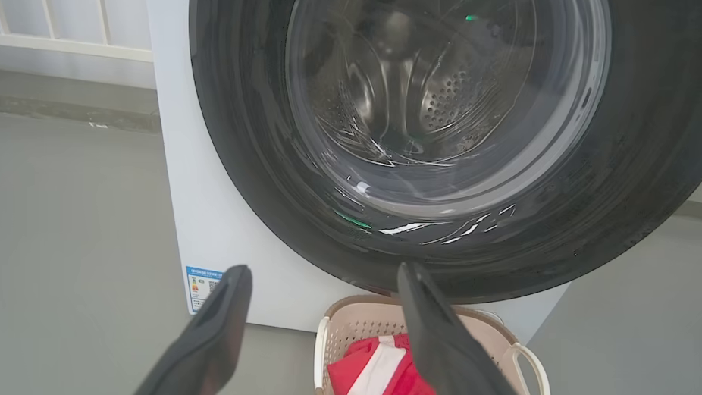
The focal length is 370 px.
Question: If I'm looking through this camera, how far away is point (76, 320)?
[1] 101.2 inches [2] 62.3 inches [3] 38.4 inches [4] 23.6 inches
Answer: 4

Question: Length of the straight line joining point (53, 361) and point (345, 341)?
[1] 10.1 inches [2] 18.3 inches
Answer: 2

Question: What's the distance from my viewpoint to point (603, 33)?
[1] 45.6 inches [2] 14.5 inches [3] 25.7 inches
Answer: 2

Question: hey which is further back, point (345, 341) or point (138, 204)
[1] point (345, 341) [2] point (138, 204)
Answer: 2

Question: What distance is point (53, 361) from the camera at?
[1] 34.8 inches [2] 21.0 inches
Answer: 2

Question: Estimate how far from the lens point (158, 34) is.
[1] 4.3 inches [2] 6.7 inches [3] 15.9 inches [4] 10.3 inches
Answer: 3

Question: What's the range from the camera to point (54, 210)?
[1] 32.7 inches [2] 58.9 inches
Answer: 1

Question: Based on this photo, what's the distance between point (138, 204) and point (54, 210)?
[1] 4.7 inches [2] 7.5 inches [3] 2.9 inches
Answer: 2

